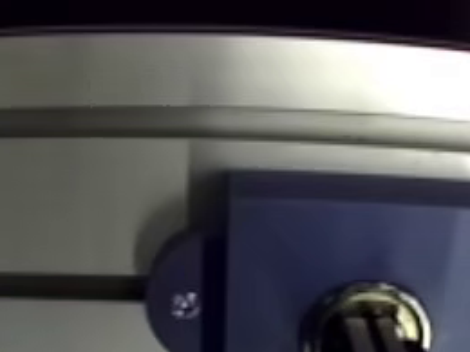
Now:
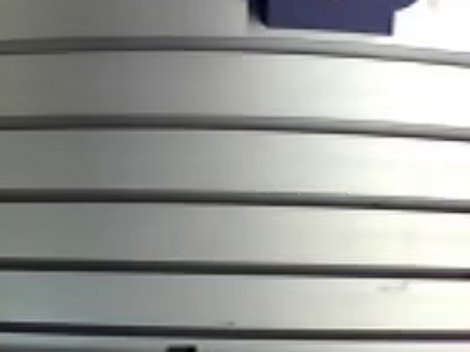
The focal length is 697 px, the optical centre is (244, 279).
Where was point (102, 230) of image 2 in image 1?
out of view
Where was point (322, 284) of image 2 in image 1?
out of view
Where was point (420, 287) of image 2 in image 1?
out of view
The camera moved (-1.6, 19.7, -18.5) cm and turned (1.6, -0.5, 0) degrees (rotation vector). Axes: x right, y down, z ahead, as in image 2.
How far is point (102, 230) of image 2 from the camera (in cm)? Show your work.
Same point in image 1: out of view, so can't triangulate
Depth by eye ≈ 45.5 cm
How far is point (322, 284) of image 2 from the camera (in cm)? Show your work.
Same point in image 1: out of view, so can't triangulate
Depth by eye ≈ 47.6 cm
